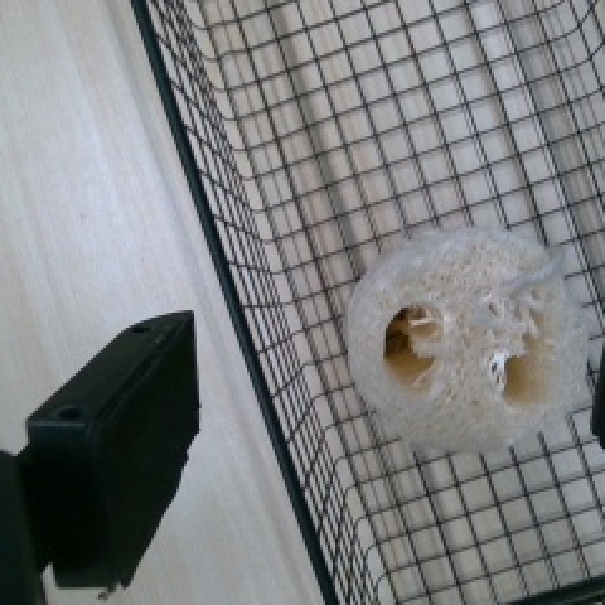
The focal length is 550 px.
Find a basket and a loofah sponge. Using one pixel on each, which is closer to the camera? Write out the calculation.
Basket: at (381, 119), depth ≈ 22.3 cm
Loofah sponge: at (467, 334), depth ≈ 14.2 cm
Depths: 14.2 < 22.3
Closer: loofah sponge
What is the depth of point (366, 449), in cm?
22.6
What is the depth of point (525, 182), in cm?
22.0
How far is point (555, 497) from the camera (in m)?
0.222
